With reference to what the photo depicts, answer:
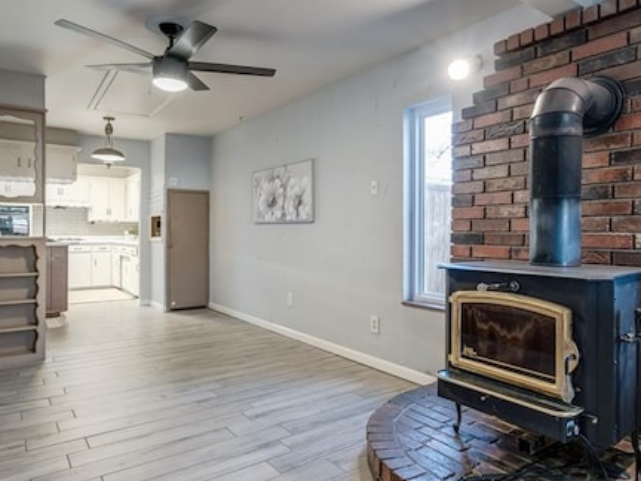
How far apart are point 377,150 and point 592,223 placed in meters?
1.82

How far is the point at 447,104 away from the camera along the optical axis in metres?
3.23

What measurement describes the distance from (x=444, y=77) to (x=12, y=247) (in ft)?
12.5

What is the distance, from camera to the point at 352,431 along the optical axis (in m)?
2.56

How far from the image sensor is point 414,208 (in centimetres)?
346

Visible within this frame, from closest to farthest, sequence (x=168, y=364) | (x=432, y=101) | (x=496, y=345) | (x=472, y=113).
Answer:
(x=496, y=345), (x=472, y=113), (x=432, y=101), (x=168, y=364)

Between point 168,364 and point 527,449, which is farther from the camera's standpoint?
point 168,364

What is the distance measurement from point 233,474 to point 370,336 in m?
1.87

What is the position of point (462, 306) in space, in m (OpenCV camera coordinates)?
(0.61, 0.28, 1.99)

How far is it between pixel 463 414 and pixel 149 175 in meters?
5.91

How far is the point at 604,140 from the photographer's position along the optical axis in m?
2.17

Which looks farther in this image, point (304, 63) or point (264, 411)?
point (304, 63)

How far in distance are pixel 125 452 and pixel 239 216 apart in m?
3.81

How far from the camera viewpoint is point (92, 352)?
13.9ft

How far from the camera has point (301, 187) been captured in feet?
15.1

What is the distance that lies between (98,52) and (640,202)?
3.67m

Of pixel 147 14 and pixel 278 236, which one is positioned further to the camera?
pixel 278 236

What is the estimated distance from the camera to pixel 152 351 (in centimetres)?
430

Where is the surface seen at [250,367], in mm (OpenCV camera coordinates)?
(-571, 1030, 3786)

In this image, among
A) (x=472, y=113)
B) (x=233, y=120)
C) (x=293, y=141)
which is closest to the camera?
(x=472, y=113)

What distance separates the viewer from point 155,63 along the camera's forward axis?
9.57 feet

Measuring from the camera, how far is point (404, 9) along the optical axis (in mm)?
2748

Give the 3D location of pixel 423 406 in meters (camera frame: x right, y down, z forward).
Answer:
(0.56, 0.89, 2.48)
